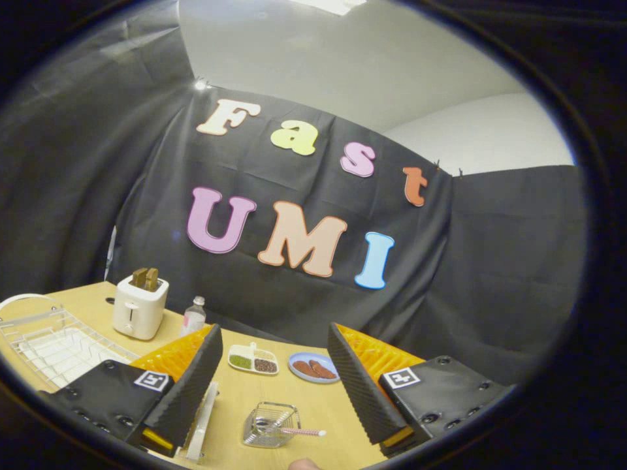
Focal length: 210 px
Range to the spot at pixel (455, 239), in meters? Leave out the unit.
1.072
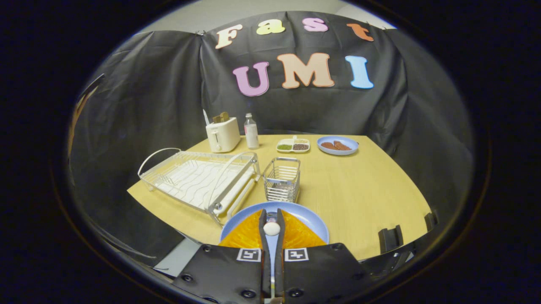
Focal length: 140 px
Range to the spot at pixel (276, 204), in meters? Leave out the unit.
0.307
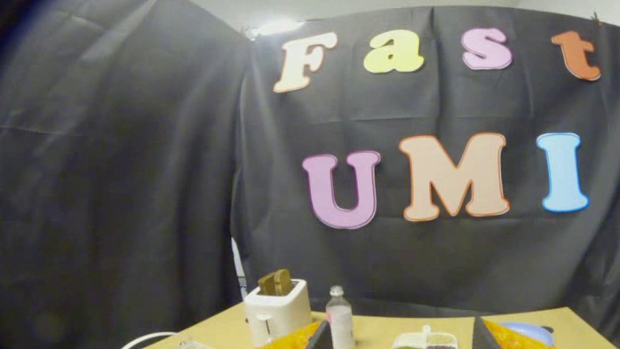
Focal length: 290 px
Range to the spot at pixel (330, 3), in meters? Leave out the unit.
1.501
